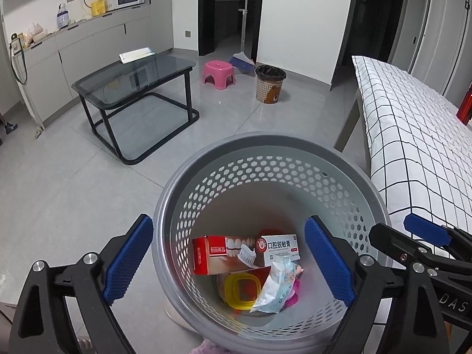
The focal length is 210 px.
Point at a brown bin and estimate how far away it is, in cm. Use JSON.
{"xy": [269, 83], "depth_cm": 154.6}
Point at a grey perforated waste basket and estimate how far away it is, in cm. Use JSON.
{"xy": [263, 151], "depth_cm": 28.5}
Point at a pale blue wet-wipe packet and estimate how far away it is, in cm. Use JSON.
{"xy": [278, 285], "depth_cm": 27.1}
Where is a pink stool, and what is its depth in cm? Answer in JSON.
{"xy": [217, 70], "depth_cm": 172.6}
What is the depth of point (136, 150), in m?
1.234
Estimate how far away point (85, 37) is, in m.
1.374
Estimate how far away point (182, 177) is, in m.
0.221
